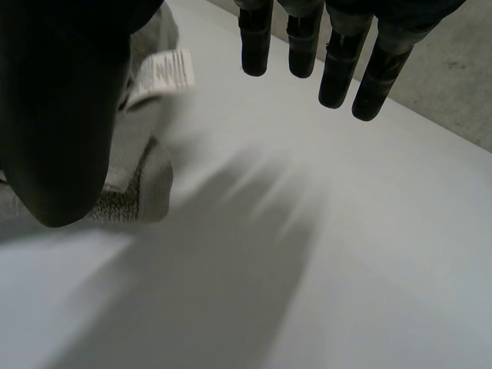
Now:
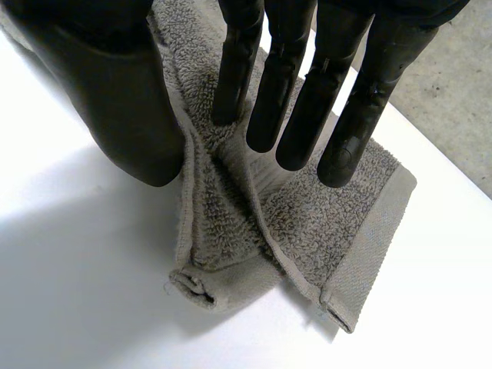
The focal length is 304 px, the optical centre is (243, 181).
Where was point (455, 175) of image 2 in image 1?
[389, 107]
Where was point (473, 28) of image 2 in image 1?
out of view
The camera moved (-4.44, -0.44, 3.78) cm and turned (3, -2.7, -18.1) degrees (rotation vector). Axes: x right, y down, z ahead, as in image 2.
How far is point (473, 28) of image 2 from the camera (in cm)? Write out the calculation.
In image 1: out of view, so can't triangulate
Depth by eye ~ 54.1 cm
